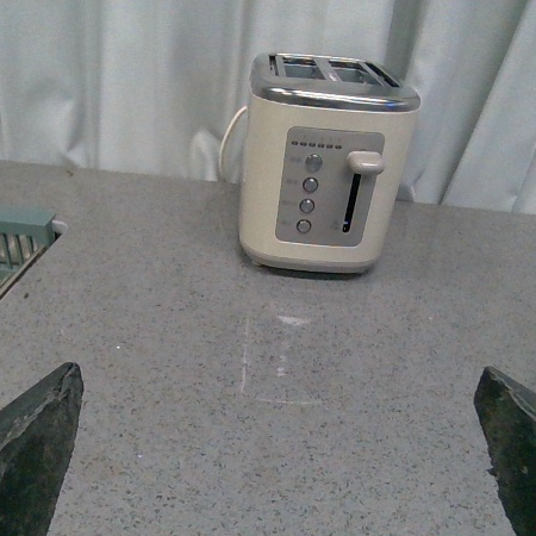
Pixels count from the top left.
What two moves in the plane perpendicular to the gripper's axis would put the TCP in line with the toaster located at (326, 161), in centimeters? 7.5 to the right, 4.2 down
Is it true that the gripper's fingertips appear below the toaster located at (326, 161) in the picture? yes
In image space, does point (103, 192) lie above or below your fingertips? above
